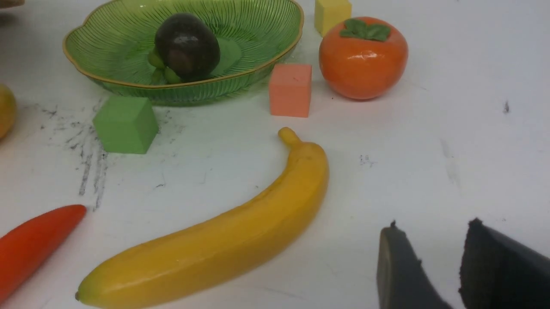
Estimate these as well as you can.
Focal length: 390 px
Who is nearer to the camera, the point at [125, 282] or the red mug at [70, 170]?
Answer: Not in the image
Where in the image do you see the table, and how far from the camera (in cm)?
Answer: [429, 149], 32 centimetres
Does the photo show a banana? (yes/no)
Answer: Yes
